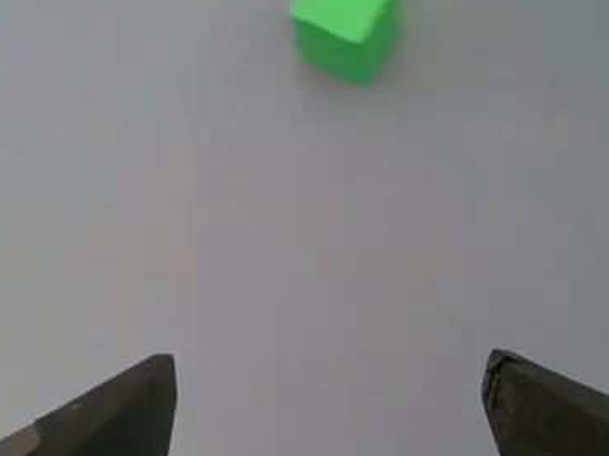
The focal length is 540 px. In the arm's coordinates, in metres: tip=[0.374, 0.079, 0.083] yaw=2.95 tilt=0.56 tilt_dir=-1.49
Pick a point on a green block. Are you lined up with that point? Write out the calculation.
Green block: pixel (345, 14)
Going straight down, the gripper lands at: (349, 386)
Error right in the picture ≈ 0.003 m
Error up in the picture ≈ 0.125 m
Picture right, in the arm's axes = (cos(yaw), sin(yaw)) = (cos(2.95), sin(2.95)) = (-0.982, 0.190)
Picture up, in the arm's axes = (-sin(yaw), cos(yaw)) = (-0.190, -0.982)
Move = error right * picture right + error up * picture up = 0.003 * (-0.982, 0.190) + 0.125 * (-0.190, -0.982) = (-0.027, -0.122) m
Goal = tip + move = (0.374, 0.079) + (-0.027, -0.122) = (0.347, -0.043) m
Distance to move = sqrt((-0.027)^2 + (-0.122)^2) = 0.125 m
Lined up (within 0.02 m)? 0.125 >= 0.02, so no
